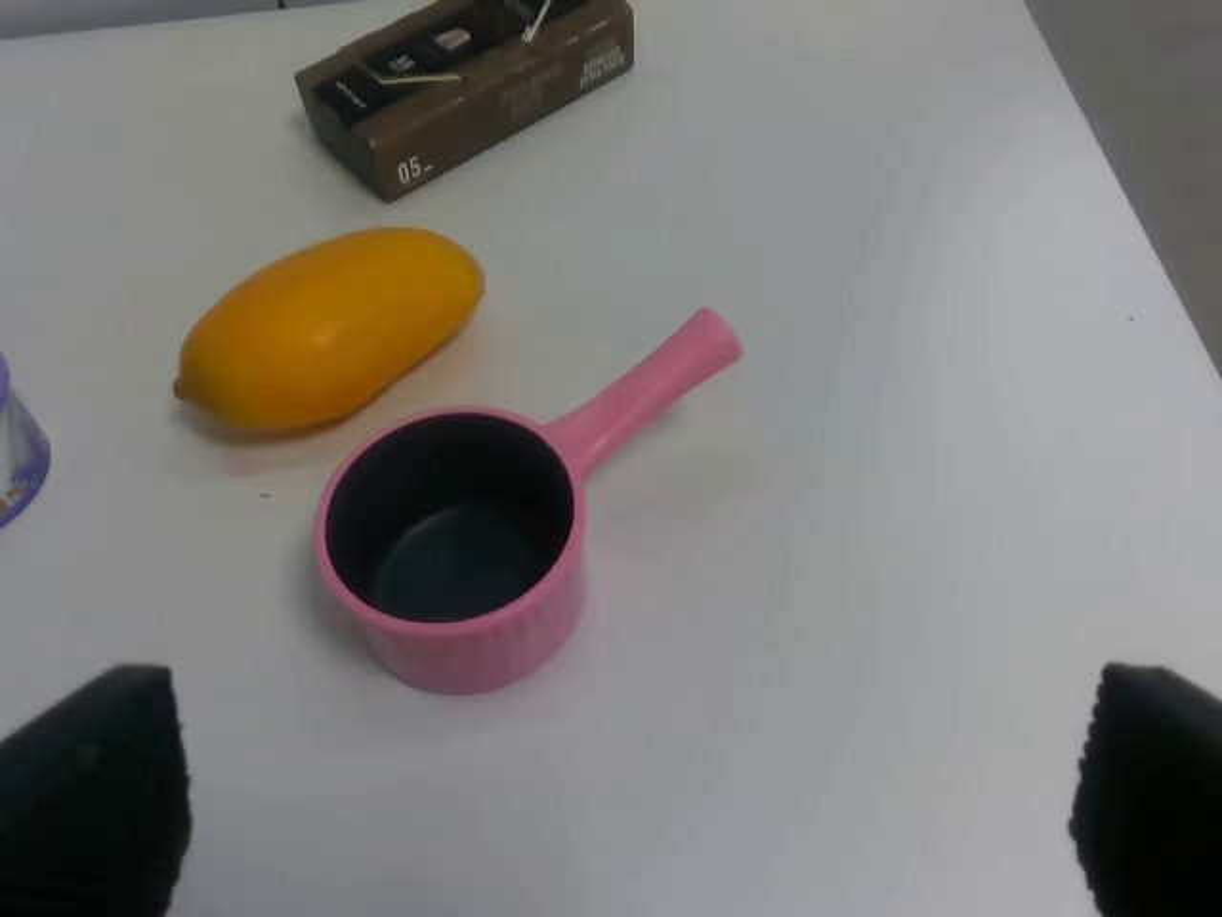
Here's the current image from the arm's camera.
Which way does the mango travel if it's shoved inward, toward the photo's middle, left or right?

right

Which side of the mango do I nudge, left or right, so it ends up closer to the middle of the image?

left

